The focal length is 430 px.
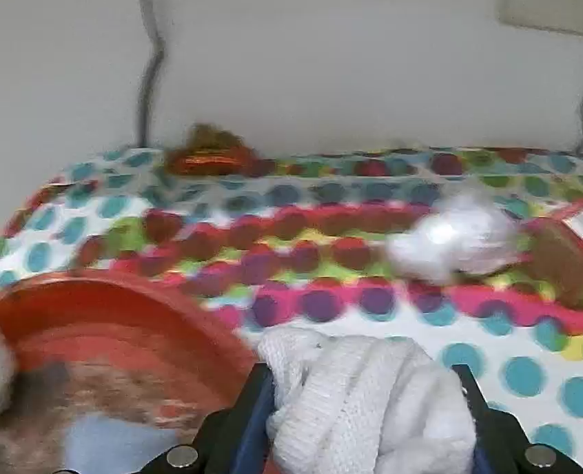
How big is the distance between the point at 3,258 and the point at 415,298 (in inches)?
12.46

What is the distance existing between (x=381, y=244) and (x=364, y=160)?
3.67 inches

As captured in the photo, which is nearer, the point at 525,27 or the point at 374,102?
the point at 525,27

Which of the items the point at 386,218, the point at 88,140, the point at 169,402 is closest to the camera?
the point at 169,402

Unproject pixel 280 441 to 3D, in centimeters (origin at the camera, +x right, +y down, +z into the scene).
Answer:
(-0.4, 4.4, 8.5)

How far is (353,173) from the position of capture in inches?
12.82

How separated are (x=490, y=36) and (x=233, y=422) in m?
0.30

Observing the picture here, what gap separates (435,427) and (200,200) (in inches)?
10.81

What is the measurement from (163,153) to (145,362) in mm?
190

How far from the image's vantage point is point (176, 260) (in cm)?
28.1

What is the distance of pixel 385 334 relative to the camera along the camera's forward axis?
222 mm

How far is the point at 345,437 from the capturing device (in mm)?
78

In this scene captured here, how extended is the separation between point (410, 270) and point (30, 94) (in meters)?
0.37

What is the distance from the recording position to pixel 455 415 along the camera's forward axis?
80 mm

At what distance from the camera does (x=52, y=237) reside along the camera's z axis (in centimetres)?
29.1

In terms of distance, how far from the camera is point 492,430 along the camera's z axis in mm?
75

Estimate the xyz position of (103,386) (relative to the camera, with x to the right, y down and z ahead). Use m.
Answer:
(-0.114, 0.084, 0.222)

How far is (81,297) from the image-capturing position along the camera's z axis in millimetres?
239

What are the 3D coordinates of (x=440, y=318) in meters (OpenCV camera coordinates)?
(0.082, 0.045, 0.223)

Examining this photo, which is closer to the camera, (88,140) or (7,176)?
(88,140)

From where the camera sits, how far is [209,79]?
318mm

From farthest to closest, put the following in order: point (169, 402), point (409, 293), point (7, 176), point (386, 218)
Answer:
point (7, 176)
point (386, 218)
point (409, 293)
point (169, 402)

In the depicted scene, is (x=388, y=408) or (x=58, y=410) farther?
(x=58, y=410)
